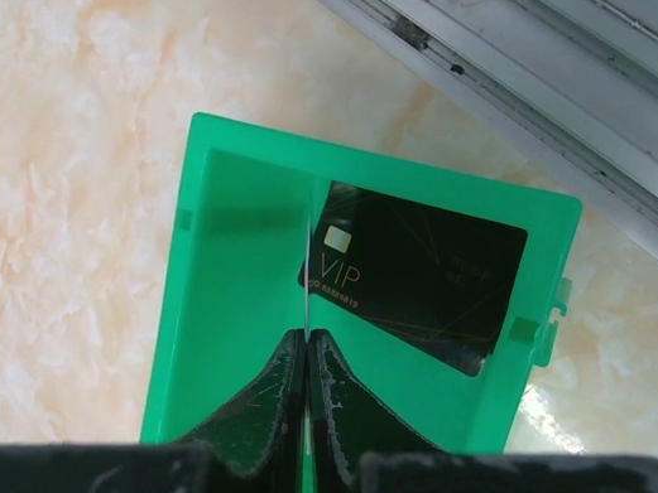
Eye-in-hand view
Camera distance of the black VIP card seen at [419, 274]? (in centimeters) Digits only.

21.6

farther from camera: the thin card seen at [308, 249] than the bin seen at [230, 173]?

yes

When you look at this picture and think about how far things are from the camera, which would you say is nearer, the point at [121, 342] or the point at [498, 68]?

point at [498, 68]

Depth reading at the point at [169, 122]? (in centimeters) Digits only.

28.0

